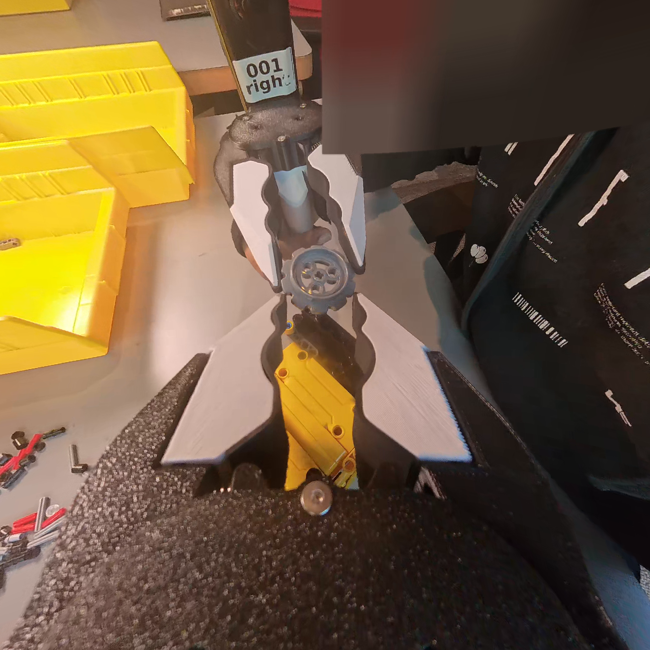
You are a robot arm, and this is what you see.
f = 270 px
Question: I want to know how far the point at 150,374 is from the camera. Give it in m. Answer in a sentence.
Answer: Looking through the camera, the point at 150,374 is about 0.273 m away.

Question: Could you estimate how far the point at 165,168 is from the camera in m? Answer in a sentence.
Answer: The point at 165,168 is at a depth of 0.336 m.

Question: what is distance of the point at 242,51 to the camera
Give it in m. Answer in a sentence.
Answer: The distance between the lens and the point at 242,51 is 0.171 m.

Question: how far away is the point at 645,643 from the camera in this shot
Give it in m. Answer in a sentence.
Answer: Looking through the camera, the point at 645,643 is about 0.187 m away.

Question: Tell me the distance between the point at 150,374 and the point at 258,610. Give it in m. Answer in a sentence.
Answer: distance from the point at 150,374 to the point at 258,610 is roughly 0.286 m

Question: Estimate the distance from the camera to the point at 49,126. Give it in m. Answer in a sentence.
Answer: The z-distance from the camera to the point at 49,126 is 0.419 m.

